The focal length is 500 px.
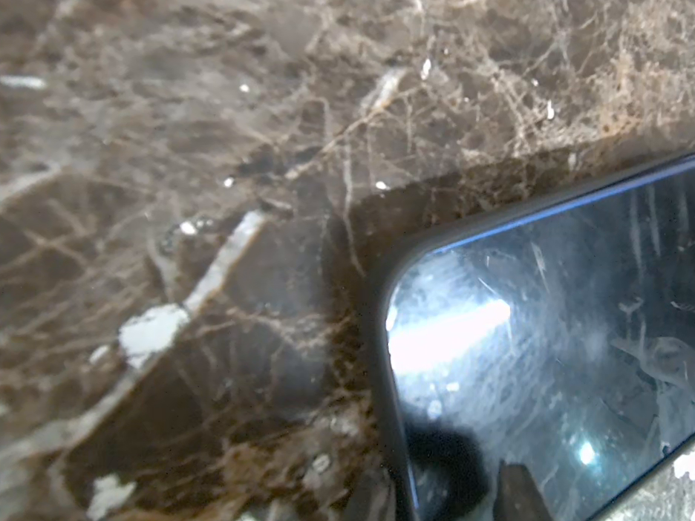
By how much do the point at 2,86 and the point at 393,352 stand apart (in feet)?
0.22

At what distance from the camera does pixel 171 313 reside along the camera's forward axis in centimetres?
8.8

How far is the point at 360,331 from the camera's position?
99 millimetres

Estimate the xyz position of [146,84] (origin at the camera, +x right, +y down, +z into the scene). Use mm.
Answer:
(-31, -26, 85)

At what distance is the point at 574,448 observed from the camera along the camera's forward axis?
10.9cm

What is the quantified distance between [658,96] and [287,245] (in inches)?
4.60

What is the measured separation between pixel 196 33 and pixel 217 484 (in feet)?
0.23

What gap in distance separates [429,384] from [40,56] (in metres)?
0.08

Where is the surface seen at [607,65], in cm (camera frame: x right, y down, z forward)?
(7.1, -5.0, 12.2)

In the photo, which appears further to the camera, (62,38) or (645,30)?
(645,30)

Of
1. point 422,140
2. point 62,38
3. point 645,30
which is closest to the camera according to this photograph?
point 62,38

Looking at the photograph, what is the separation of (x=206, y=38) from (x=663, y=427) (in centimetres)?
13.5

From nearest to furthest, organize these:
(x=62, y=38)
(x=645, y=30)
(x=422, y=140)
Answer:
(x=62, y=38) < (x=422, y=140) < (x=645, y=30)

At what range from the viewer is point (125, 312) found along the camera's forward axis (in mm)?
86

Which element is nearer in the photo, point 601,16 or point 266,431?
point 266,431

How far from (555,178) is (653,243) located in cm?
2.8

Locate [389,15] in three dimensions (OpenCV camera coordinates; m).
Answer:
(0.009, -0.047, 0.099)

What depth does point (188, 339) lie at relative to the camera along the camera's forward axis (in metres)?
0.09

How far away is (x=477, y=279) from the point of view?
0.09 m

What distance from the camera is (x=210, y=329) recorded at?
90 mm

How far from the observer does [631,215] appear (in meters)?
0.11

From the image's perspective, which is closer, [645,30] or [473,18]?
[473,18]

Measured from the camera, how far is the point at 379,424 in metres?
0.10
